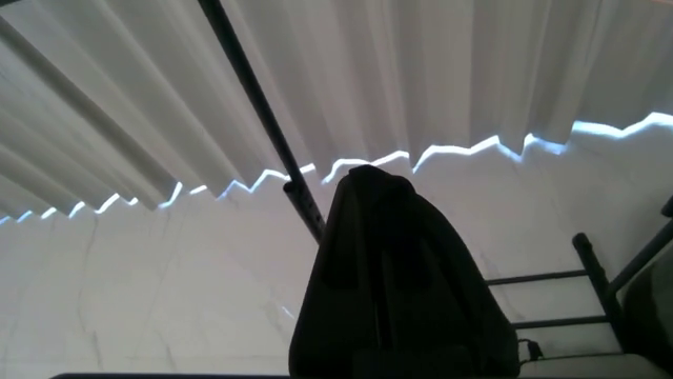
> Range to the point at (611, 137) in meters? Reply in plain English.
I'd estimate 1.32 meters.
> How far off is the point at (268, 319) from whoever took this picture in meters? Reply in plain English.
Estimated at 1.25 meters.
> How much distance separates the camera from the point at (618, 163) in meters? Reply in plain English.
Close to 1.26 meters.
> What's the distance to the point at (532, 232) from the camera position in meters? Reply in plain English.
About 1.19 meters.
